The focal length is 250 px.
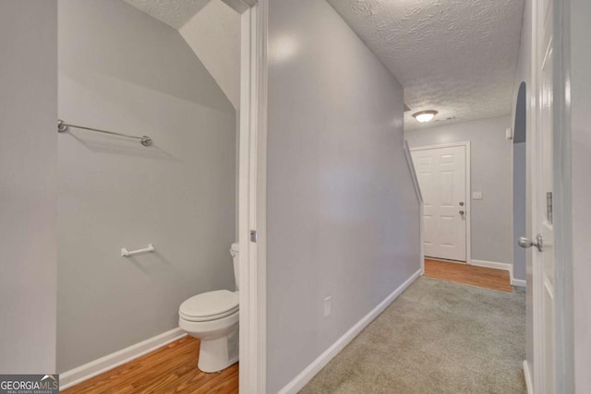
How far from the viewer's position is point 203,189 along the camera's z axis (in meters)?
2.15

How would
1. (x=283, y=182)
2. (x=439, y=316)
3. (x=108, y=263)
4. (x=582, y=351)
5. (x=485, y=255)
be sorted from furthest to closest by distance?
1. (x=485, y=255)
2. (x=439, y=316)
3. (x=108, y=263)
4. (x=283, y=182)
5. (x=582, y=351)

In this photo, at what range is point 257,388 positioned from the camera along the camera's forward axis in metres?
1.17

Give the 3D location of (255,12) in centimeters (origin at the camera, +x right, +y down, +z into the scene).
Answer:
(-18, -85, 114)

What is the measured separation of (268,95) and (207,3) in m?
1.07

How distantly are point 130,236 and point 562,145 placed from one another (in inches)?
83.2

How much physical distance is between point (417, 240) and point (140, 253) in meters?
3.14

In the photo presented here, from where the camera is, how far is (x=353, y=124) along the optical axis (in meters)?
1.95

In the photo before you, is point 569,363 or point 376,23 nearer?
point 569,363

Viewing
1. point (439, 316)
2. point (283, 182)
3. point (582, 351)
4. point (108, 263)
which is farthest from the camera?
point (439, 316)

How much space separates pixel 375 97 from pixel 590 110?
206 centimetres

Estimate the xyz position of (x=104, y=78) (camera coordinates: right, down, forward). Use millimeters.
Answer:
(-1250, -775, 1630)

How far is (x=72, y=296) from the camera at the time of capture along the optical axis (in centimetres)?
150

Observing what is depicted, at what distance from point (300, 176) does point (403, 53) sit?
1.66 metres

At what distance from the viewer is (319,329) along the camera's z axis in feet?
5.17

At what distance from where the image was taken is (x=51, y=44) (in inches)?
22.1

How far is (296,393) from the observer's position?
4.50 feet

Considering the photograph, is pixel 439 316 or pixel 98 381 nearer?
pixel 98 381

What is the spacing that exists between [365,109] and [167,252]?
1.98 m

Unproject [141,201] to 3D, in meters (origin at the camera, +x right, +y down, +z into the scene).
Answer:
(-1.11, 0.03, 1.80)

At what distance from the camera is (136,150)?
1776 millimetres

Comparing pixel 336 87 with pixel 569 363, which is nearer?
pixel 569 363

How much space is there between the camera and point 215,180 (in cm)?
224
